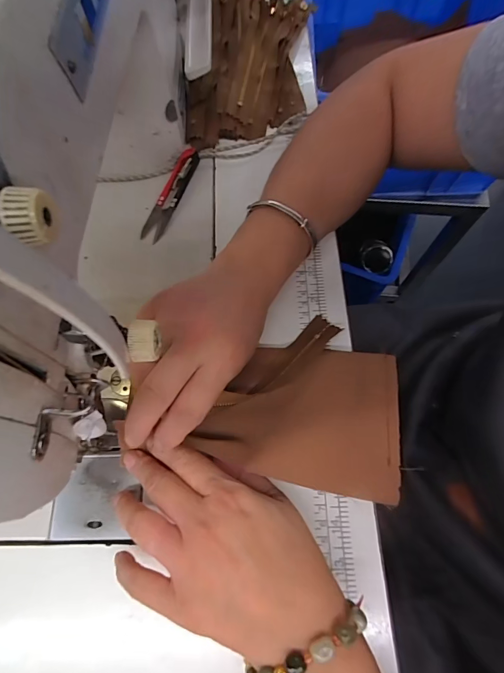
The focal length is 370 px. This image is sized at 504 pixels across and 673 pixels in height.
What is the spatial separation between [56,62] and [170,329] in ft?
0.436

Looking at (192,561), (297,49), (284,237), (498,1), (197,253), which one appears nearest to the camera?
(192,561)

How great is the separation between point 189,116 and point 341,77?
0.535 m

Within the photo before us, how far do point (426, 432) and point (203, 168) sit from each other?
0.365 meters

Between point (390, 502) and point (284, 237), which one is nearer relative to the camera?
point (390, 502)

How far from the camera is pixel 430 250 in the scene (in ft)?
2.768

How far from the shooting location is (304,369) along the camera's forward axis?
290mm

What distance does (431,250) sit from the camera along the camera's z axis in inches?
33.13

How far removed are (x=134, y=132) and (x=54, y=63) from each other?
19.8cm

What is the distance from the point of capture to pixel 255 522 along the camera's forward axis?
0.682ft

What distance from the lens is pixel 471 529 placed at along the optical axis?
1.198ft

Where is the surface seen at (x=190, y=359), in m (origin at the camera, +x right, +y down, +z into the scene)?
(-0.037, 0.014, 0.217)

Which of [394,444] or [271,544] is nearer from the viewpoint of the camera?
[271,544]

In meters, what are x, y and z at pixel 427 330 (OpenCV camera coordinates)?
(0.219, -0.006, 0.479)

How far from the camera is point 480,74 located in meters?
0.263

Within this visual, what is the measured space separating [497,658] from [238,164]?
1.645ft

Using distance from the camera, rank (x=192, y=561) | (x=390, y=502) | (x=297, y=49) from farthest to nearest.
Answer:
(x=297, y=49), (x=390, y=502), (x=192, y=561)

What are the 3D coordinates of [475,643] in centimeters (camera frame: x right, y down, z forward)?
(19.4, 26.9, 32.6)

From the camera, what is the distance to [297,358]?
0.970 ft

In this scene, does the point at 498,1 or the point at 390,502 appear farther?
the point at 498,1

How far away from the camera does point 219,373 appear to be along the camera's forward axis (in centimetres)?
22.1

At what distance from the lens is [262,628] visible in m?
0.185

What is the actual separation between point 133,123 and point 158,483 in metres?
0.292
